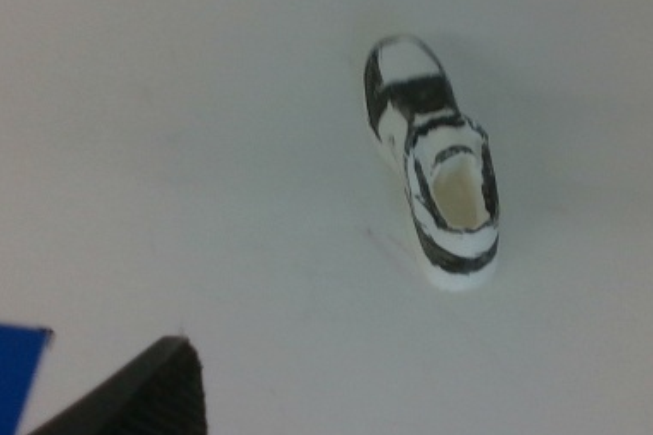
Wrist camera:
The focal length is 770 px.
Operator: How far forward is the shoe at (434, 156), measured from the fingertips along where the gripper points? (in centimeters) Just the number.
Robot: 29.0
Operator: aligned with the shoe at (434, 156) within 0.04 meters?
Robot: Nope.
